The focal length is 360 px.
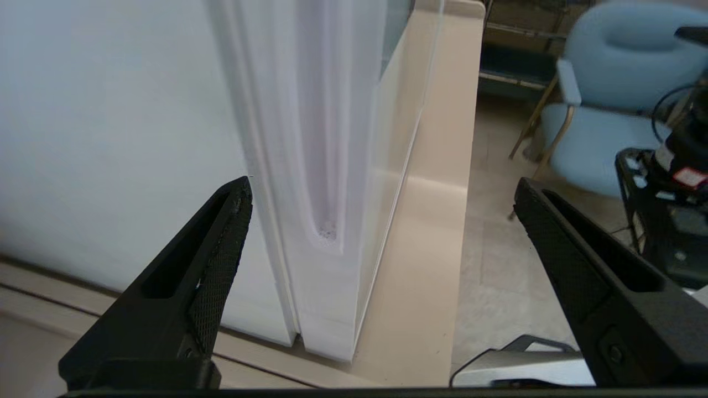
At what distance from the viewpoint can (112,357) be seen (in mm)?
68

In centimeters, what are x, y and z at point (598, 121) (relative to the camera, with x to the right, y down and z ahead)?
(96.4, -32.1, 142.0)

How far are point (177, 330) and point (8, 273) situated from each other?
0.366 metres

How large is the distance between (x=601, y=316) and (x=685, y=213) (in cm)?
65.8

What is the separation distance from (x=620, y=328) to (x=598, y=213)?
5.727 feet

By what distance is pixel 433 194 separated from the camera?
447 mm

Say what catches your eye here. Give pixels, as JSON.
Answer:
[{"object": "long recessed handle", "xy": [324, 165]}]

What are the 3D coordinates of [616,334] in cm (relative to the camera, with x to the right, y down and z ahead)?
(6.1, 3.1, 8.4)

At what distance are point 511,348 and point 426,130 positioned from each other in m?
0.810

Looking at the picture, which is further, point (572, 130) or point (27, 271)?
point (572, 130)

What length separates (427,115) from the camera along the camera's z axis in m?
0.564

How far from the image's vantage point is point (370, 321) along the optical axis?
1.084 ft

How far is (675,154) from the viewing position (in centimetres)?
57.9

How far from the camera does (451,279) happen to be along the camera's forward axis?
367 millimetres

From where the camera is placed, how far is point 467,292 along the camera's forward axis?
127.1 centimetres

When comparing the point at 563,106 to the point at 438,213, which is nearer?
the point at 438,213

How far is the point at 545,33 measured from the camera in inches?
73.62
